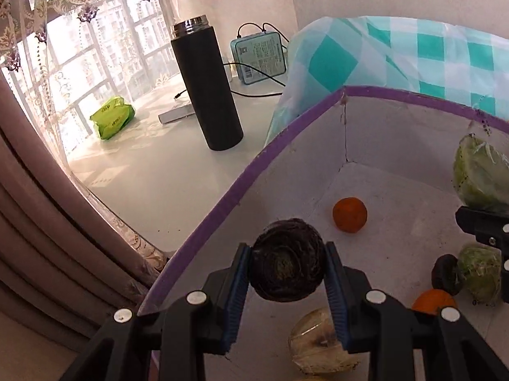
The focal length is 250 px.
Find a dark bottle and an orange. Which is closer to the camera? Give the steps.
Dark bottle: pixel (194, 42), depth ≈ 28.5 cm
Orange: pixel (349, 211), depth ≈ 25.3 cm
Depths: 25.3 < 28.5
Closer: orange
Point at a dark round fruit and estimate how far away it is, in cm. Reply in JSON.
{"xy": [287, 261], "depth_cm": 11.0}
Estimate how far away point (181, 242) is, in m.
0.285
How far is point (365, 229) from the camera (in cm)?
27.5
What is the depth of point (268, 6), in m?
0.656
